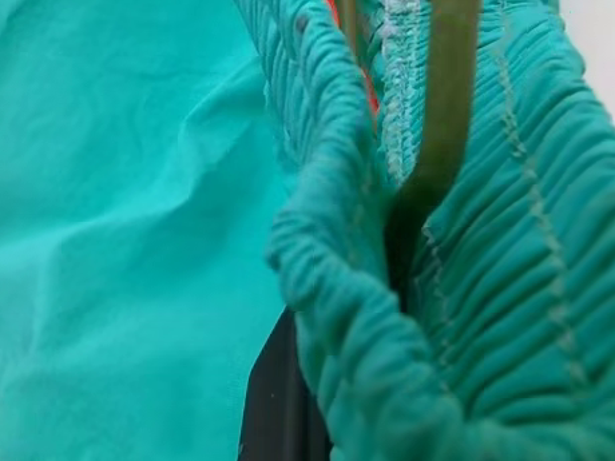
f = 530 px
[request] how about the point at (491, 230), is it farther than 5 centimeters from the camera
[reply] yes
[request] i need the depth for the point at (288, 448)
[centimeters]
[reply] about 6.2 centimeters
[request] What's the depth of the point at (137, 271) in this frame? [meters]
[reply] about 0.133 meters
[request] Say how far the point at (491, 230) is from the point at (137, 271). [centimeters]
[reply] about 9.4 centimeters
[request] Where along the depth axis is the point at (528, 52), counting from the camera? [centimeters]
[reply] about 7.5 centimeters
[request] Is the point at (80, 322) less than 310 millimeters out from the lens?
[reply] yes
